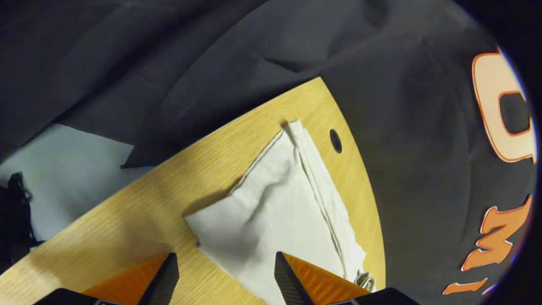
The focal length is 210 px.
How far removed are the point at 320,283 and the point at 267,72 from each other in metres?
0.405

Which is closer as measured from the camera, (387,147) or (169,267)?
(169,267)

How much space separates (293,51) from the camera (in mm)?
360

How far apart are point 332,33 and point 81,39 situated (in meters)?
0.461

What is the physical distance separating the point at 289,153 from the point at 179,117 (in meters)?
0.319

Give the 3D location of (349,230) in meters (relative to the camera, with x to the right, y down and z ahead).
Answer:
(0.159, 0.163, 0.356)

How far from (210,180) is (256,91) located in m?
0.313

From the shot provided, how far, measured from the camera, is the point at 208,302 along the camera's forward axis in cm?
12.5

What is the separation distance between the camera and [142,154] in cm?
54.8

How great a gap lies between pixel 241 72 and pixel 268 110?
0.179 metres

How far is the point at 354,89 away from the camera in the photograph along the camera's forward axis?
0.464m

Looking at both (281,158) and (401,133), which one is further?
(401,133)

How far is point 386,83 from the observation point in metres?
0.409

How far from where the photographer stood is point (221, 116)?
0.458m

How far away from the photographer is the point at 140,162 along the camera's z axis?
0.579 metres

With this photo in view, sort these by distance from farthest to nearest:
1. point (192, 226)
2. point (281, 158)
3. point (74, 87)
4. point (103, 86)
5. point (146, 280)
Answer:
1. point (103, 86)
2. point (74, 87)
3. point (281, 158)
4. point (192, 226)
5. point (146, 280)

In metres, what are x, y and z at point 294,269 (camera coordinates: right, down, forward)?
(0.019, 0.080, 0.109)

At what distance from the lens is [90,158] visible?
0.539 metres

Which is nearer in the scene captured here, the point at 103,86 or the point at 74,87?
the point at 74,87

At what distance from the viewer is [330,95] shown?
499 mm

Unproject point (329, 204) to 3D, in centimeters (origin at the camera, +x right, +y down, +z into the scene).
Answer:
(9.7, 9.1, 31.2)

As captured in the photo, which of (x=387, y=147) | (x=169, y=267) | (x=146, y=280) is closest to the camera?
(x=146, y=280)

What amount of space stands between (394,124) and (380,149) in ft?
0.305
